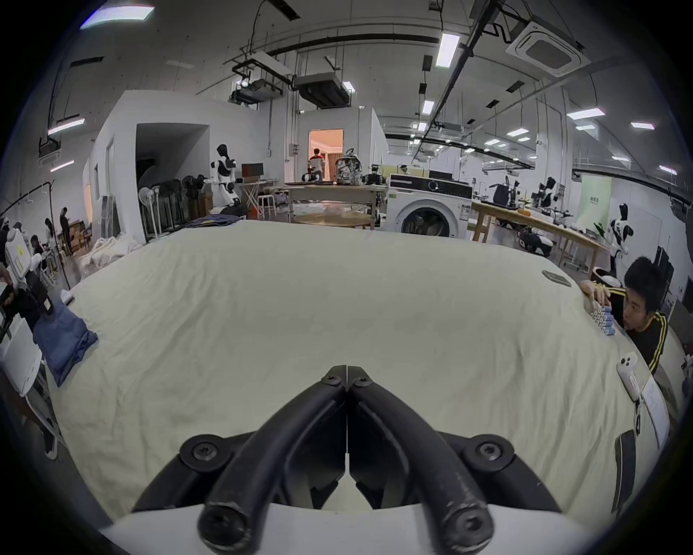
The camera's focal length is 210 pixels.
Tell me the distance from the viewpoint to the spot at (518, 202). Roughly 4.40m.
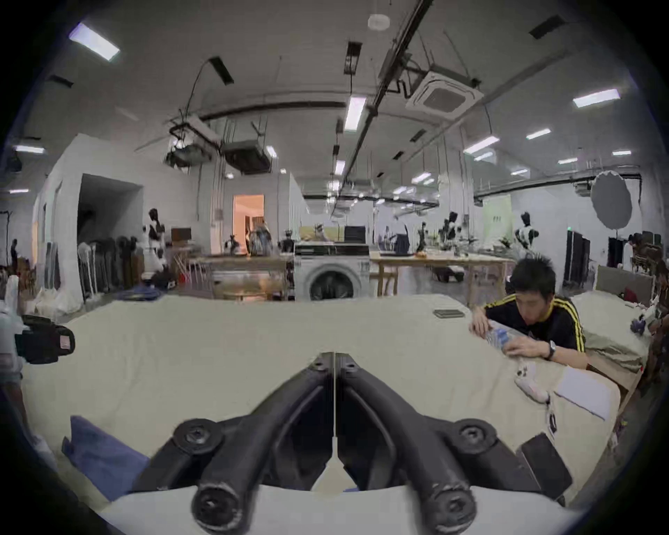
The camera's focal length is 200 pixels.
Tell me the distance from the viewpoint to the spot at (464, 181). Roughly 5.51m.
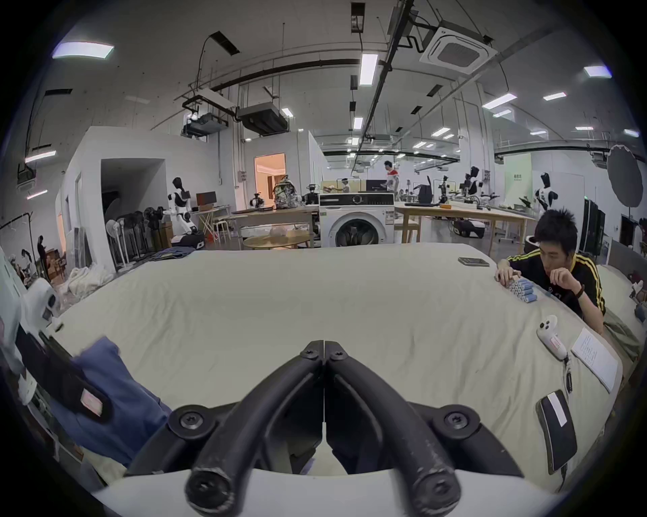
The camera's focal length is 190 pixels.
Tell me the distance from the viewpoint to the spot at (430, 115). Roughly 5.53m.
